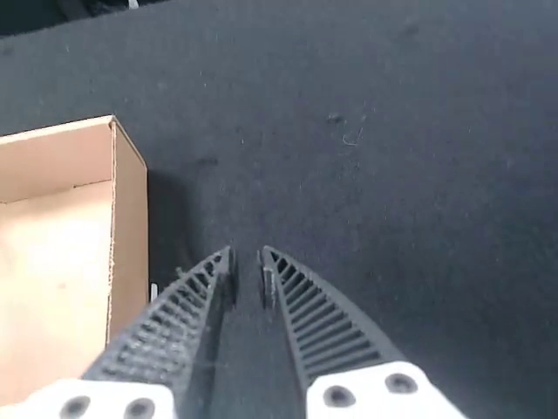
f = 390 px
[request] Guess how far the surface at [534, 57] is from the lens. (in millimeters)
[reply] ~269mm
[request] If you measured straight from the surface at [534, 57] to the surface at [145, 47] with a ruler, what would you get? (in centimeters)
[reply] ~29.3cm
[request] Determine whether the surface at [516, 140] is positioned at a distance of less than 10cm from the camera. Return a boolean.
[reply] false
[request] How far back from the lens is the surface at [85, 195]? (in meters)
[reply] ~0.272m
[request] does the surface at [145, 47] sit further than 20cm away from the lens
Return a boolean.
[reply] true
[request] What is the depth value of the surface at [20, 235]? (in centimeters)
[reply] ~26.7cm
